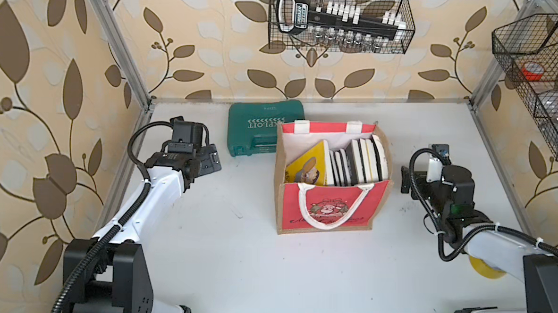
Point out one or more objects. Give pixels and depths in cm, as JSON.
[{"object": "black socket wrench set", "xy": [334, 25], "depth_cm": 86.6}, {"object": "red tape roll", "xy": [531, 71], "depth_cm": 81.8}]
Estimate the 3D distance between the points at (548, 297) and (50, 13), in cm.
104.9
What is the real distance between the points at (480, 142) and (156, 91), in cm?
110.2
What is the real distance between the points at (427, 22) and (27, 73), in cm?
102.0
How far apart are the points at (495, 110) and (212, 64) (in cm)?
95.2
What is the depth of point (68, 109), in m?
0.848
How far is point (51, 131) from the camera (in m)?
0.793
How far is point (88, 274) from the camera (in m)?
0.461
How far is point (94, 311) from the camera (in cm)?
43.7
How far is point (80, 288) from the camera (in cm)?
43.0
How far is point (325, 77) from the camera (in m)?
1.181
